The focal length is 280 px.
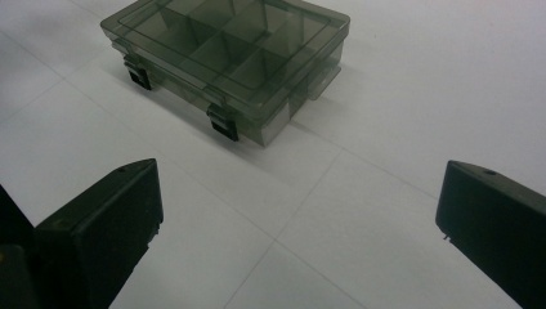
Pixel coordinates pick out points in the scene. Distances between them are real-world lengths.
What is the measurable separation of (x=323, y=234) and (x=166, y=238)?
0.117 meters

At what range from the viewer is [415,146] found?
227mm

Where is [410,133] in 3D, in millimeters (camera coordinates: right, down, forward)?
(115, -17, 233)

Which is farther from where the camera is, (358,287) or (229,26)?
(229,26)

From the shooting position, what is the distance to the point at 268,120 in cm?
21.0

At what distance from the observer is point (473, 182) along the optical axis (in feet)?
0.255

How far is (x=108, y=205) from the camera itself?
0.211ft

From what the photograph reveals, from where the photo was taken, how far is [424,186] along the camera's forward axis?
0.210m

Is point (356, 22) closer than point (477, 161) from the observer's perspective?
No

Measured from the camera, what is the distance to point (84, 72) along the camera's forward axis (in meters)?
0.317

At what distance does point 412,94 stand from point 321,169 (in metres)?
0.113

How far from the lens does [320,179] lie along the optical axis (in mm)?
221

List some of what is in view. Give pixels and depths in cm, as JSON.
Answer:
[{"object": "box", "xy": [225, 58], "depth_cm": 28.3}]

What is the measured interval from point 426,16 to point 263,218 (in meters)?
0.281

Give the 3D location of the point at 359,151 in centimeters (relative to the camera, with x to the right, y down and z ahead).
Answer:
(7.2, -0.2, 23.0)

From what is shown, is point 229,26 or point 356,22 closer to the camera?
point 229,26

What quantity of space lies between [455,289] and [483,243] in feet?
0.422

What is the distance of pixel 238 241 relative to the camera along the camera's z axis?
204 mm
